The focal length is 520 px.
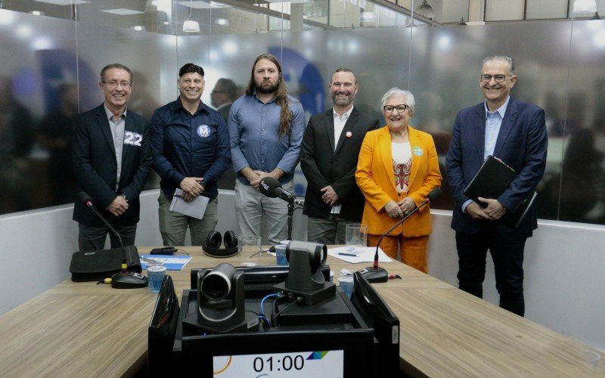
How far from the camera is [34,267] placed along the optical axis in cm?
342

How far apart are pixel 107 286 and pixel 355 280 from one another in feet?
3.68

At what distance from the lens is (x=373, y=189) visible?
129 inches

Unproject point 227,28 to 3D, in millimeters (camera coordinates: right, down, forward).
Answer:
(-686, -1466, 4711)

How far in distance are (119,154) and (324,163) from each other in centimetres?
139

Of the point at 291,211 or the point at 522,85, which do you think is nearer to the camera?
the point at 291,211

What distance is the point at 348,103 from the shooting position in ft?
12.0

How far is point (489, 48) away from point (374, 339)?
10.5 feet

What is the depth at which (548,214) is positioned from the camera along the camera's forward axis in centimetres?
362

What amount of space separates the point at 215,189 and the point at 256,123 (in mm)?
575

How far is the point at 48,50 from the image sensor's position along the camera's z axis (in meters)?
3.57

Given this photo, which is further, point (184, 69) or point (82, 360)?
point (184, 69)

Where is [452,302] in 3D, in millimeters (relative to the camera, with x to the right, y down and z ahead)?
(560, 422, 1927)

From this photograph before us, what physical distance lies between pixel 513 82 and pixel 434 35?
1050 millimetres

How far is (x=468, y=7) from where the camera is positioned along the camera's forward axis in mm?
3959

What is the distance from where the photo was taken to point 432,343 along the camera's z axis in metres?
1.55

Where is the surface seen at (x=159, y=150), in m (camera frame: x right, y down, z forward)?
(-1.01, -0.27, 3.68)

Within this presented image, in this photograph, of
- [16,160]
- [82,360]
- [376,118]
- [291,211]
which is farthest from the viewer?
[376,118]

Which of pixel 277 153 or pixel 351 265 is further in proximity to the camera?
pixel 277 153

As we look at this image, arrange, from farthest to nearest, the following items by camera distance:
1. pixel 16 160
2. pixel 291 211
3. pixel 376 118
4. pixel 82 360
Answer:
pixel 376 118 → pixel 16 160 → pixel 291 211 → pixel 82 360

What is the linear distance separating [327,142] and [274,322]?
2.50m

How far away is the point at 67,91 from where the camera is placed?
12.2 feet

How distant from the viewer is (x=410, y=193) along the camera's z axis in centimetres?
329
